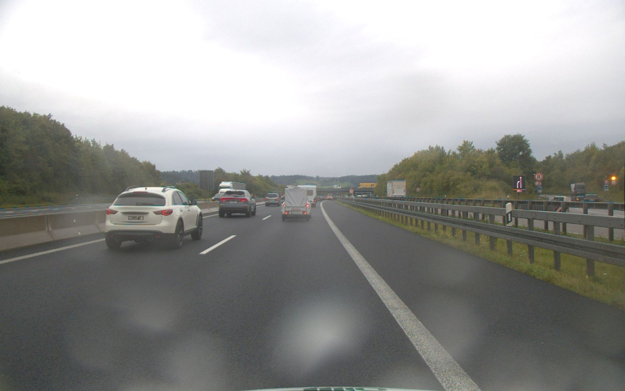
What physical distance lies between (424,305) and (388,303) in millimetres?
501

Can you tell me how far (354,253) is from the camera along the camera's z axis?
1373 centimetres

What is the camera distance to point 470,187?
238 feet

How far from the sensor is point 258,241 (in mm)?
16793

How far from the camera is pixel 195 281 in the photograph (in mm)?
9342

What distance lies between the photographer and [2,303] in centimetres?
724

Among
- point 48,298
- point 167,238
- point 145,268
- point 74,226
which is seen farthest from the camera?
point 74,226

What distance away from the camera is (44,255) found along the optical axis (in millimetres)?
12826

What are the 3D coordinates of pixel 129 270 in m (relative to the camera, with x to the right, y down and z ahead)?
(-3.73, 1.47, 10.42)

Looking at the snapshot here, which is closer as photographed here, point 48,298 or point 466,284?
point 48,298

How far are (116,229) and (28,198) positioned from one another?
2452 inches

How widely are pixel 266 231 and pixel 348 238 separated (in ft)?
14.3

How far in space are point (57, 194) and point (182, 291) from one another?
7729cm

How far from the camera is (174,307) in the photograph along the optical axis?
714 centimetres

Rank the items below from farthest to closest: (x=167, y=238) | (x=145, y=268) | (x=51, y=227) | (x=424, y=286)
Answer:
(x=51, y=227), (x=167, y=238), (x=145, y=268), (x=424, y=286)

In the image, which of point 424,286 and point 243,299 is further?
point 424,286

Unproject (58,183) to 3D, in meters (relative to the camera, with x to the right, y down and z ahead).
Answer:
(-38.62, -1.25, 78.32)

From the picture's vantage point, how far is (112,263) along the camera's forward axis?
1140 cm

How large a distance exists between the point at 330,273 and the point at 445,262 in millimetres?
3221

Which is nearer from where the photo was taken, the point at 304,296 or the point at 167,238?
the point at 304,296

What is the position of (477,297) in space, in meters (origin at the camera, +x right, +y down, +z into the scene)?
(2.41, 1.51, 7.94)

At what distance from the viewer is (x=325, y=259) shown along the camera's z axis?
1252 cm

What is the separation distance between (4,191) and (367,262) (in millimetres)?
61971
